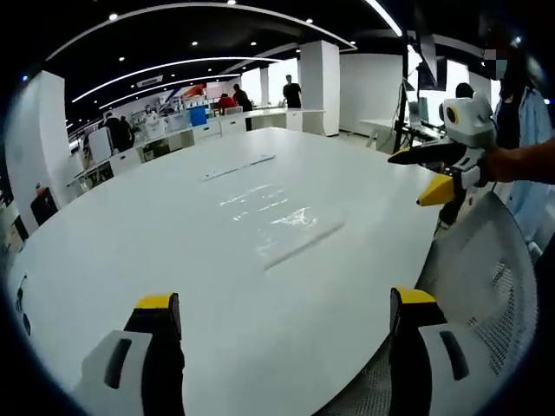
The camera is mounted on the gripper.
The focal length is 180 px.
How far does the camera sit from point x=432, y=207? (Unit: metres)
It's about 0.376 m away.
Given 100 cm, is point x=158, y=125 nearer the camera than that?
No.
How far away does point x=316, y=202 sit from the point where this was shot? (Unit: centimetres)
Maybe 41.1 cm.
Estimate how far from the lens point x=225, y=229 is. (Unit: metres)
0.344 m.
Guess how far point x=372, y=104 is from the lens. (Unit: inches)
Estimated at 146.6 in.
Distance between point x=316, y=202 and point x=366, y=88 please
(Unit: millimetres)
roughly 4907 mm
